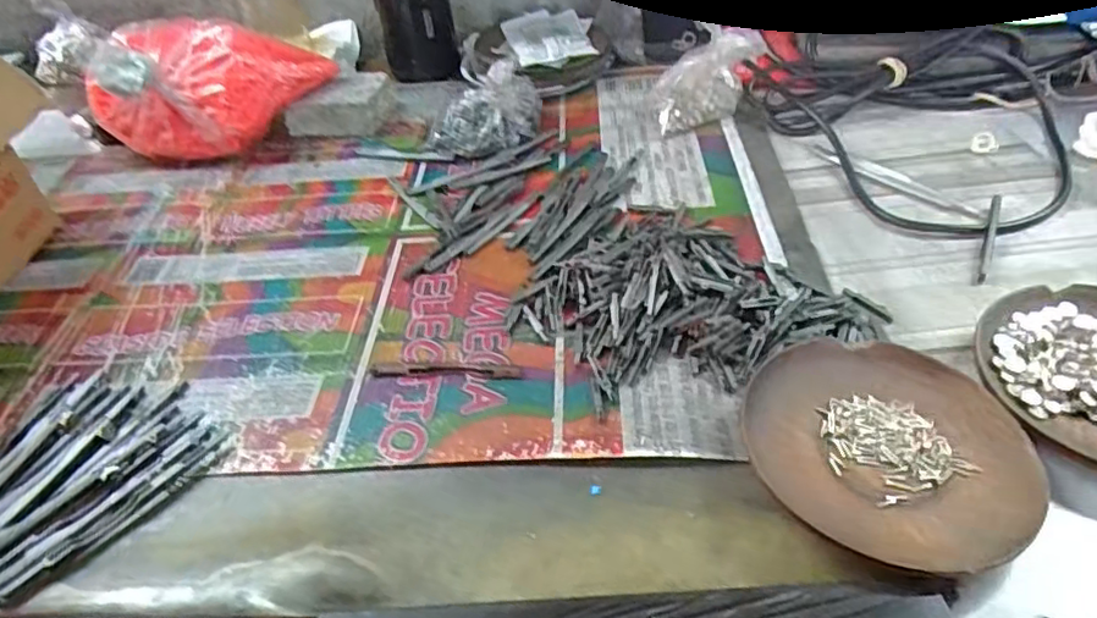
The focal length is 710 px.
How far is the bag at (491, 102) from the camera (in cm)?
52.6
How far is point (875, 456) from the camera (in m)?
0.288
